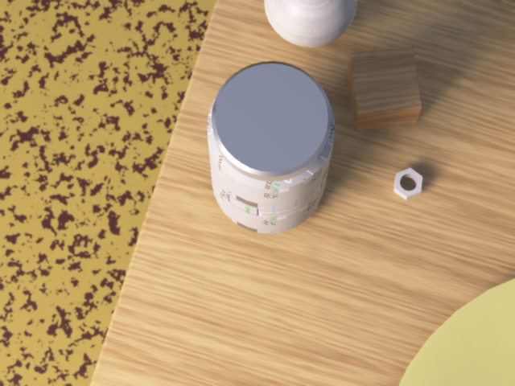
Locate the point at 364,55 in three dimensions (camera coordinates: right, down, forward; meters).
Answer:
(0.064, -0.082, 0.978)

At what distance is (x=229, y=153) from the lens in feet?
2.81

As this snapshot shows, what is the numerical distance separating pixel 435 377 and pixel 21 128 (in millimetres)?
1083

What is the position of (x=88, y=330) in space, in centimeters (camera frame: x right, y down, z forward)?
(-19.6, 16.0, 189.7)

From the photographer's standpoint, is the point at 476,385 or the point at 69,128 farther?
the point at 69,128

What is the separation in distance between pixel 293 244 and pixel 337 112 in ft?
0.29

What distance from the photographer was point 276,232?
98.5 cm

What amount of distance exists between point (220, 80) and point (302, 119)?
0.530 feet

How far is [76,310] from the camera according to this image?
1902mm

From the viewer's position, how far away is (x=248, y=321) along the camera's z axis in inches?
38.57

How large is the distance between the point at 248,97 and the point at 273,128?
2.1 cm

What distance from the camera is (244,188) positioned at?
34.87 inches

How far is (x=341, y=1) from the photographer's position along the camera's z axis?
97.4 centimetres

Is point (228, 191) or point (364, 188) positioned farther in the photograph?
point (364, 188)

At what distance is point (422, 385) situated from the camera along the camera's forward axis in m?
0.95

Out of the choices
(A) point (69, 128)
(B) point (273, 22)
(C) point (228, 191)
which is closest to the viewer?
(C) point (228, 191)

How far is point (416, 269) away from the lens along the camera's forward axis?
987 mm
